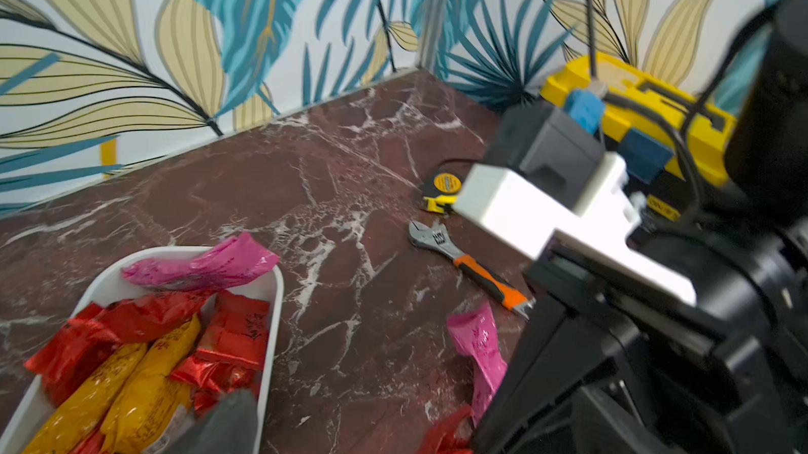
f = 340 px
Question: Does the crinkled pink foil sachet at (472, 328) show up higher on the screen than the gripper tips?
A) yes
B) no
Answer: A

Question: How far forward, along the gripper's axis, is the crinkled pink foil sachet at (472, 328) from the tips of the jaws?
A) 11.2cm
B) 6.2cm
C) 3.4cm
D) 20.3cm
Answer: D

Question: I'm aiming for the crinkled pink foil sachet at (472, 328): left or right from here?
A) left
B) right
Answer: B

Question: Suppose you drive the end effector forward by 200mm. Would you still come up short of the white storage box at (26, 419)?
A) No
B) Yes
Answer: A

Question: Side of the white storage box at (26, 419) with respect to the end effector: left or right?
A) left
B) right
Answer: A

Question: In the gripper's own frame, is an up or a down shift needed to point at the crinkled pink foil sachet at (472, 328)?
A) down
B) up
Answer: A

